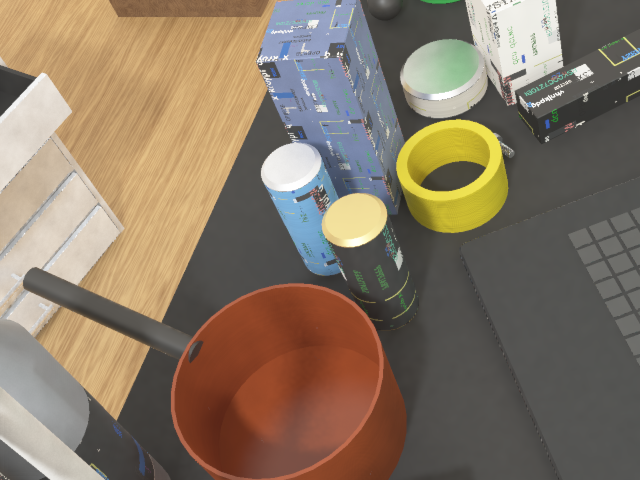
Q1. Guess how far the can @ 444,78 is from the lens. (Unit: centimeters)
A1. 96.2 cm

Q2. How far away from the viewer does the box @ 334,94 sit? (Unit: centimeters)
A2. 80.2 cm

Q3. Estimate the camera's range to the pot @ 269,382. (Unit: centimeters)
A3. 84.6 cm

Q4. What's the distance to the spot at 428,435 from the camera position? (Unit: centimeters)
A4. 77.9 cm

